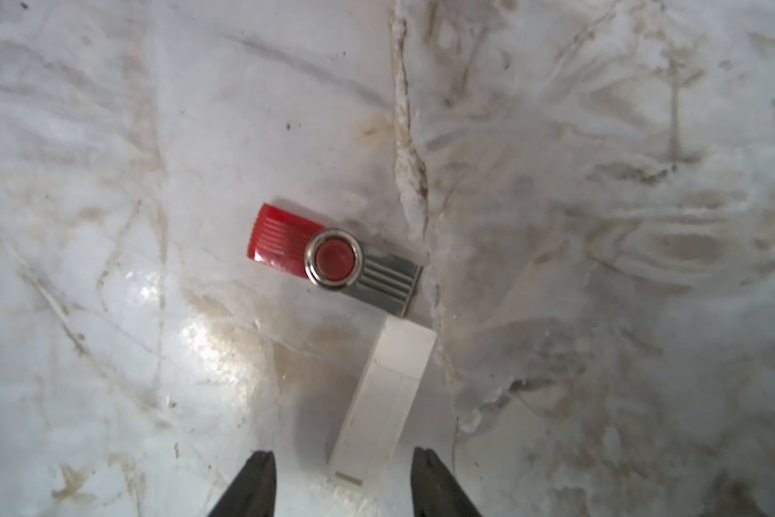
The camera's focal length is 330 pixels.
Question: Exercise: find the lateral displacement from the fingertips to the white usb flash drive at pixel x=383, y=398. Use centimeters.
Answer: Right: 1.1 cm

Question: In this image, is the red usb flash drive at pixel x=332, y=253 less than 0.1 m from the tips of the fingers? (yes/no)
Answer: Yes

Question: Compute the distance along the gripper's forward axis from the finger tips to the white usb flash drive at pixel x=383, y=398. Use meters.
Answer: 0.017 m

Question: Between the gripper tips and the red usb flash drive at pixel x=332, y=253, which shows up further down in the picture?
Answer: The gripper tips

